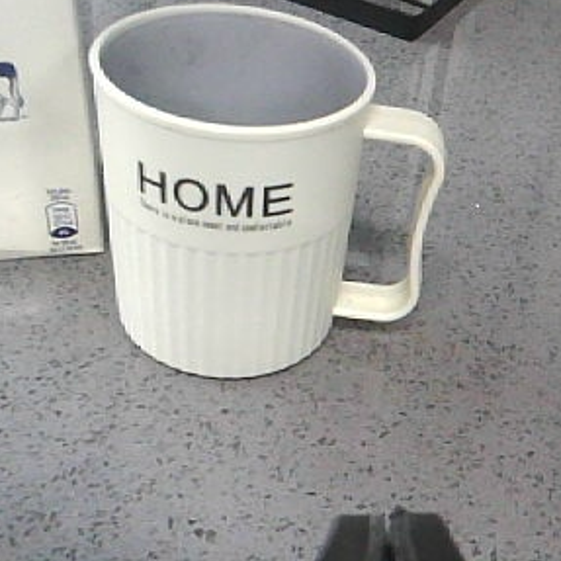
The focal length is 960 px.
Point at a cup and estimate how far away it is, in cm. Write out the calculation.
Pixel: (237, 112)
Endpoints: (256, 8), (295, 360)
Apparent size = √((295 - 256)² + (360 - 8)²) = 354 px
Actual size ≈ 11.5 cm
Distance from the camera = focal length · actual size / apparent size = 960 · 11.5 / 354 = 31.2 cm
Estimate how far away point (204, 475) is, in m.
0.289
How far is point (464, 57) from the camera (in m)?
0.532
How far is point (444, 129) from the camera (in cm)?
47.1
